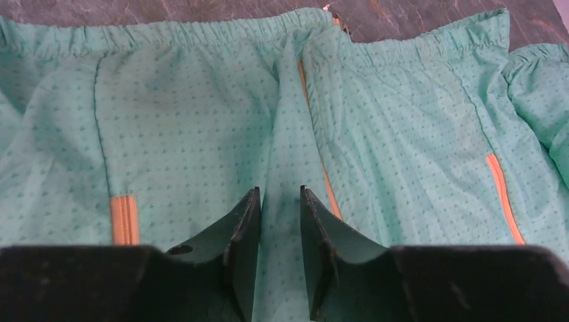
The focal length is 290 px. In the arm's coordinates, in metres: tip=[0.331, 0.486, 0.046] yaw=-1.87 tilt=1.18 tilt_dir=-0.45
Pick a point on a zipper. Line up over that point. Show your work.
Zipper: pixel (123, 204)
Spot straight below the gripper: (279, 194)
Gap right in the image ≈ -0.075 m
Gap up in the image ≈ -0.005 m
Image right, in the arm's axes = (cos(yaw), sin(yaw)) = (cos(-1.87), sin(-1.87)) = (-0.295, -0.956)
Image up, in the arm's axes = (-sin(yaw), cos(yaw)) = (0.956, -0.295)
Move = gap right × image right + gap up × image up = -0.075 × (-0.295, -0.956) + (-0.005) × (0.956, -0.295) = (0.017, 0.073) m
New position = tip + move = (0.331, 0.486) + (0.017, 0.073) = (0.348, 0.559) m
Distance to move = √(0.017² + 0.073²) = 0.075 m
Already lined up (within 0.02 m)? 0.075 ≥ 0.02, so no
